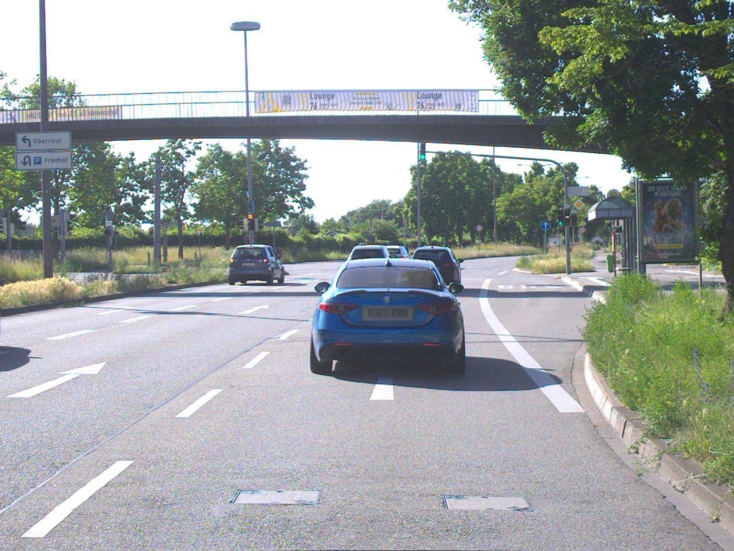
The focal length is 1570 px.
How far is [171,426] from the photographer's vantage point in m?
14.0

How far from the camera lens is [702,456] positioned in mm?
10371

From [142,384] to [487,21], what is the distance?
8236 mm

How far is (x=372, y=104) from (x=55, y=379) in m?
37.7

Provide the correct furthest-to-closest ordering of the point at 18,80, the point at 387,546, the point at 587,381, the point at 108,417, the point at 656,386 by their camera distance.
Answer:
the point at 18,80 > the point at 587,381 > the point at 108,417 > the point at 656,386 > the point at 387,546

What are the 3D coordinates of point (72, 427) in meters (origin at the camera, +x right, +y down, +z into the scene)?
(-2.60, 1.33, 13.92)

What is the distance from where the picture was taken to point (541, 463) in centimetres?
1188

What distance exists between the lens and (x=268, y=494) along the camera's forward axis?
397 inches

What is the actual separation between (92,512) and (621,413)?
6451 millimetres

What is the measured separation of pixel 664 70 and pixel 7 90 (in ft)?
164

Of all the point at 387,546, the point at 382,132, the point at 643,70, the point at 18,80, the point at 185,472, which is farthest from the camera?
the point at 18,80

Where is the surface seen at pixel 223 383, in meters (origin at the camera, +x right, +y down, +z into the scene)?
(-1.68, 1.25, 18.45)

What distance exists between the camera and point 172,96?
56407mm

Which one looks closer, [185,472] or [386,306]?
[185,472]

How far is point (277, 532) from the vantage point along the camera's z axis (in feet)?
28.7

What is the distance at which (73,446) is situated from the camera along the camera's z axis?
12.4 meters

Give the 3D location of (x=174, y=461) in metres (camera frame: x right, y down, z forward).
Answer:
(-1.43, 1.37, 11.70)

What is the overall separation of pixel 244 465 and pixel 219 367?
30.4 ft

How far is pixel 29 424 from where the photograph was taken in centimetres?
1405

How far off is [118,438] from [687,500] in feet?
16.5

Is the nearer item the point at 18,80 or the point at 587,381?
the point at 587,381

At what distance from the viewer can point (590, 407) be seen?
1584 cm

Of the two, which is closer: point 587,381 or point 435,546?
point 435,546
